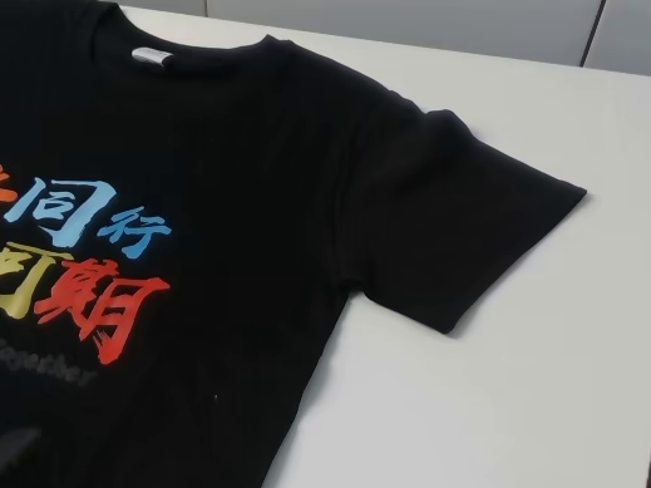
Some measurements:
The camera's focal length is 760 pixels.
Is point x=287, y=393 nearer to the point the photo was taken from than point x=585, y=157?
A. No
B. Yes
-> B.
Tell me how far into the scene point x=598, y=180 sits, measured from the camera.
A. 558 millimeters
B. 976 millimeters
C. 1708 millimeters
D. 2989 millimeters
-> A.
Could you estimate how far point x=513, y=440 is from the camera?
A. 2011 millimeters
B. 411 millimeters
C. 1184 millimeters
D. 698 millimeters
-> B.
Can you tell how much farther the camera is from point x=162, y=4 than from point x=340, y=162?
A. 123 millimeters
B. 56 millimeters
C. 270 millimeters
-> C.
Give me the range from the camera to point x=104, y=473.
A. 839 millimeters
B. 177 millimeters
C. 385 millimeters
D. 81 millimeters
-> C.
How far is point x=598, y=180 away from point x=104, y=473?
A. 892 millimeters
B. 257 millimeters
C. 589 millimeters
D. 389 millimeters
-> D.
